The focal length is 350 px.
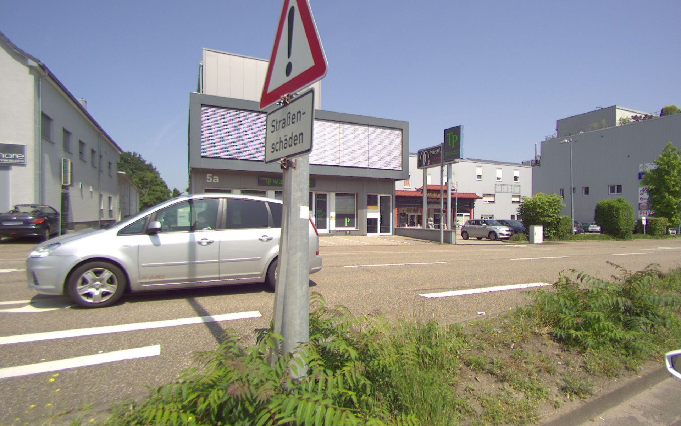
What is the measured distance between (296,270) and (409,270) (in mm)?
3250

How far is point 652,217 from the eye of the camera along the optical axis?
93.2 feet

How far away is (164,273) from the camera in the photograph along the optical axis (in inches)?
194

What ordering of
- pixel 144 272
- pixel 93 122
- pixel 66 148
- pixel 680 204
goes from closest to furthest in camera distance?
pixel 144 272
pixel 66 148
pixel 93 122
pixel 680 204

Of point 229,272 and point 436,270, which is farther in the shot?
point 436,270

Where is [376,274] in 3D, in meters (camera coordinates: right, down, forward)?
(0.73, 1.24, 7.63)

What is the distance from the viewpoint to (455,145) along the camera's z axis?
59.6ft

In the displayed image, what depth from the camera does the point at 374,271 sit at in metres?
7.88

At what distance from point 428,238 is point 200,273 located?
16.8m

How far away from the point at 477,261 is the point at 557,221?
1631cm

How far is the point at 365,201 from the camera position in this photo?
77.0 ft

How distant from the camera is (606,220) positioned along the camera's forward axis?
26046 mm

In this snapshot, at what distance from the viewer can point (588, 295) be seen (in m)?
3.97

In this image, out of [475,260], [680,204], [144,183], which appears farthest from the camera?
[144,183]

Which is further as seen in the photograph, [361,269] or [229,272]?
[361,269]

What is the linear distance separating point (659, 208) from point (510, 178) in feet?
66.8

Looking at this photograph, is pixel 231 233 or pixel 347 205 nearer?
pixel 231 233

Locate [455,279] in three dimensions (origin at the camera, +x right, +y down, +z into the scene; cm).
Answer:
(230, 126, 717)

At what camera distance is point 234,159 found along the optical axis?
62.0 feet

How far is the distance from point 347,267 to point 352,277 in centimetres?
73

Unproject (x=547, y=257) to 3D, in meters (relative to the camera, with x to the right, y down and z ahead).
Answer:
(6.84, 1.35, 11.70)

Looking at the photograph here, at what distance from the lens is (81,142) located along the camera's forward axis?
82.4 ft

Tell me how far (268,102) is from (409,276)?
5.74m
